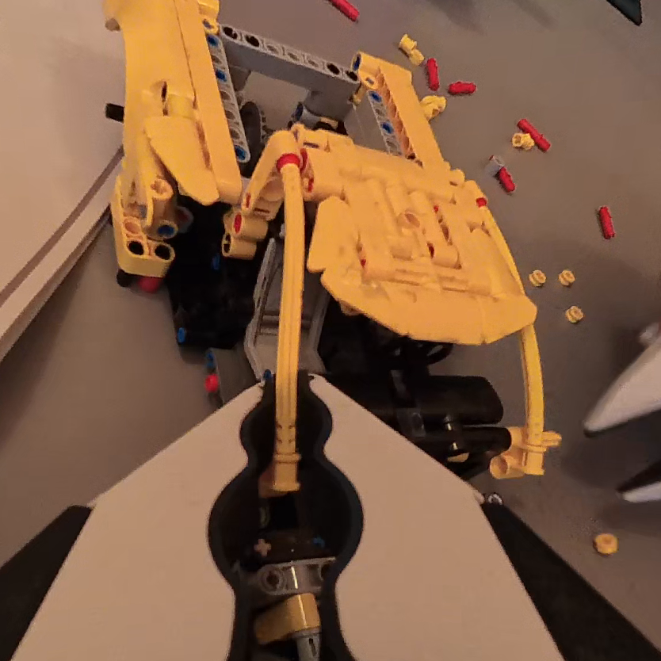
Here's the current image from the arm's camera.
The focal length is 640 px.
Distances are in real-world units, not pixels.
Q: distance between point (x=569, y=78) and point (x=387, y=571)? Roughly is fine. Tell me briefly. 503 mm or so.
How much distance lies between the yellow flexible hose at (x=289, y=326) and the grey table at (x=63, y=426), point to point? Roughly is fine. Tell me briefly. 70 mm
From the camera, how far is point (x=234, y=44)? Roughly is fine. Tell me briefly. About 222 mm from the camera.
